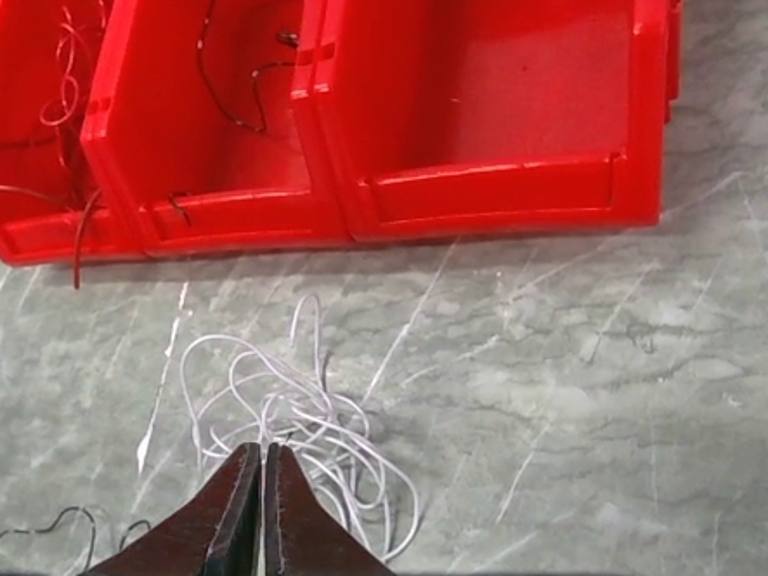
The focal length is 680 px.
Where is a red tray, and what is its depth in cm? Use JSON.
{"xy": [484, 98], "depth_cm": 31.0}
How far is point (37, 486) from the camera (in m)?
0.405
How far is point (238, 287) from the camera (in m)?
0.362
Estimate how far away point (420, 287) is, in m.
0.308
